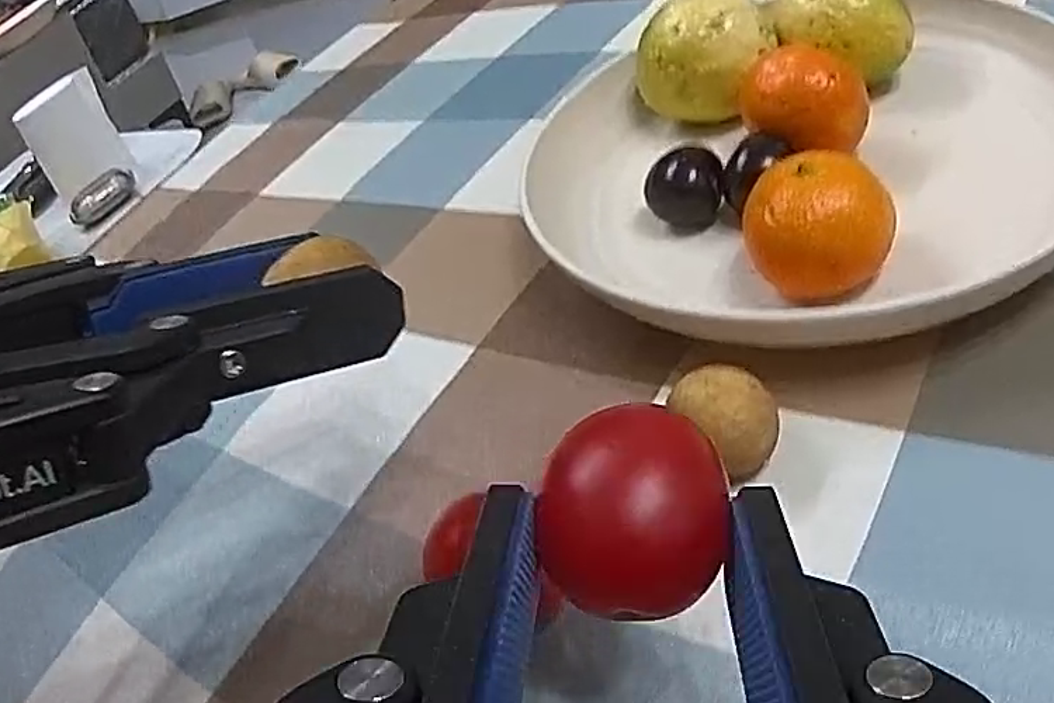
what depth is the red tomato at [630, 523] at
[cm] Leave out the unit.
11.1
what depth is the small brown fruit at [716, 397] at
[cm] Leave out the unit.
18.6
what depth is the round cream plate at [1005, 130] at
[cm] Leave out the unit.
26.5
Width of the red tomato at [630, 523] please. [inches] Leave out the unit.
1.0
